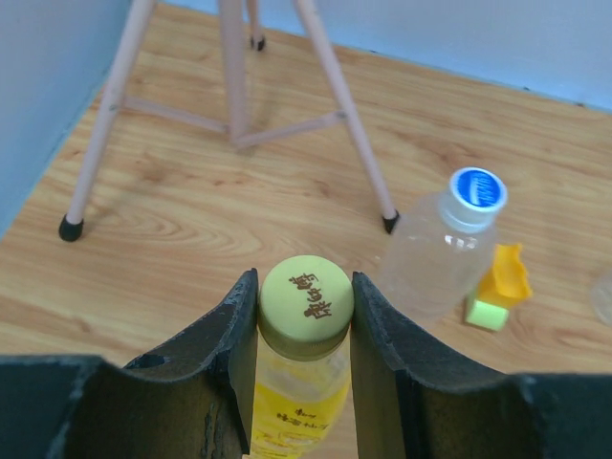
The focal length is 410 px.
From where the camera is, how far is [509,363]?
1.260 feet

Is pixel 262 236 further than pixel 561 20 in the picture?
No

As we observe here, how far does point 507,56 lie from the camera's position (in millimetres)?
562

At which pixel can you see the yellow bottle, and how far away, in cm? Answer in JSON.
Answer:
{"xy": [300, 406], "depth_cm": 15.4}

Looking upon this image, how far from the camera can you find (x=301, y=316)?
120 mm

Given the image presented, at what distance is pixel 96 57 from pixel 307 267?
1.712 feet

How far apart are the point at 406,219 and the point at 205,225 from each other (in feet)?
0.757

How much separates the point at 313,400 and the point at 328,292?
0.170 feet

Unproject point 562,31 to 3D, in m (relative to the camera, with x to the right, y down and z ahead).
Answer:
(0.325, -0.251, 0.515)

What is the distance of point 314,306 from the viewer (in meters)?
0.122

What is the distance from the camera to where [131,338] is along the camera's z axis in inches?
14.32

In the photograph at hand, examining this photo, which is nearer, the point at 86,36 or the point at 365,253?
the point at 365,253

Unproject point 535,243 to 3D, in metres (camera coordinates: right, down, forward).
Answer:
(0.255, 0.016, 0.452)

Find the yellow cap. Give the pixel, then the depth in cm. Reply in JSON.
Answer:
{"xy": [305, 308], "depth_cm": 12.1}

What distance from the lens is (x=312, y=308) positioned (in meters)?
0.122

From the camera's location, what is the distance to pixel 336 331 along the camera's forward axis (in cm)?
12.0

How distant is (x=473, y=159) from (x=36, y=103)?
1.636 feet

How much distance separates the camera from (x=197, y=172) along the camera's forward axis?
0.454 meters

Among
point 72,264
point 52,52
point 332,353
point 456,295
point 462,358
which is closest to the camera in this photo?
point 462,358
